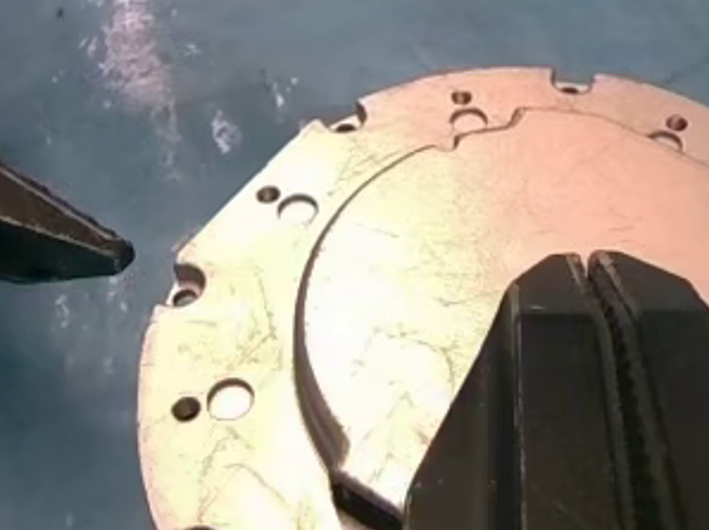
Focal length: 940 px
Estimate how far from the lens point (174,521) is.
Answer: 11 cm
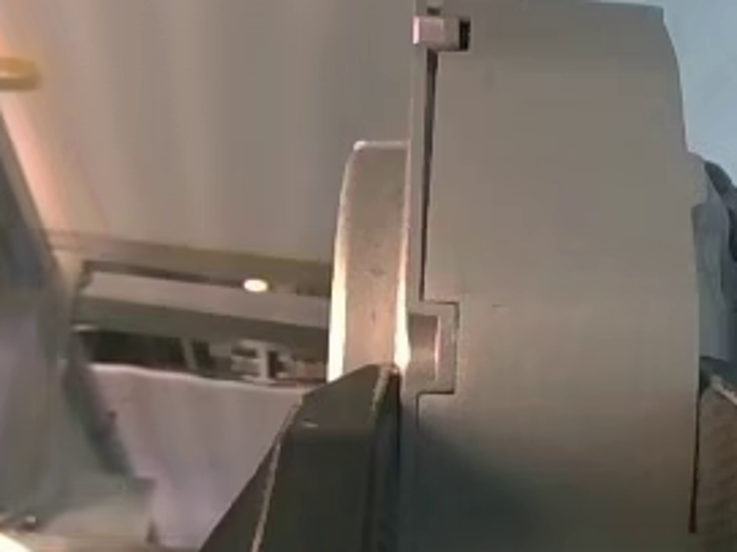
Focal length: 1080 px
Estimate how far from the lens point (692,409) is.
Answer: 9 cm
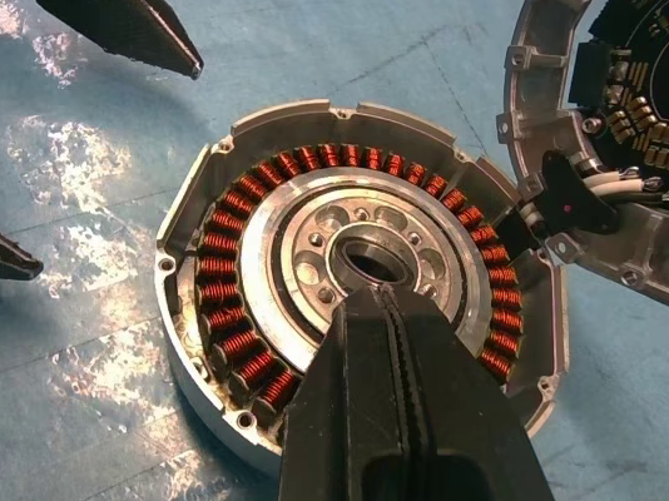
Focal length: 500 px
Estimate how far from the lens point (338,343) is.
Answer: 8 cm
